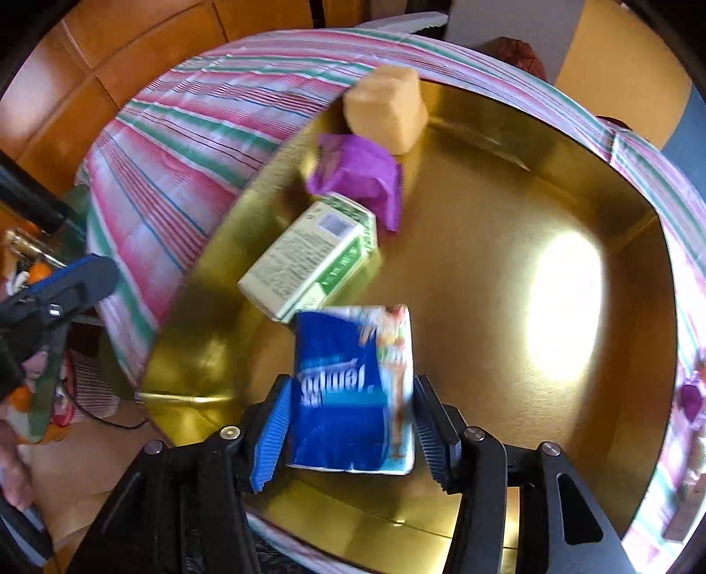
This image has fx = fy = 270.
The point at (258,483) and the point at (354,261): which one is nearer to the camera?
the point at (258,483)
The point at (523,284) and the point at (189,142): which one is nearer to the camera?
the point at (523,284)
The point at (460,276) and the point at (244,207): which one is nearer to the camera?
the point at (244,207)
What depth does the camera see the point at (441,505) at? In cm, please. Roughly is fine.
11 centimeters
Length of the straight line joining the point at (523,284) and the point at (441,505)? In cm, please. Roughly is fine.
14 centimeters
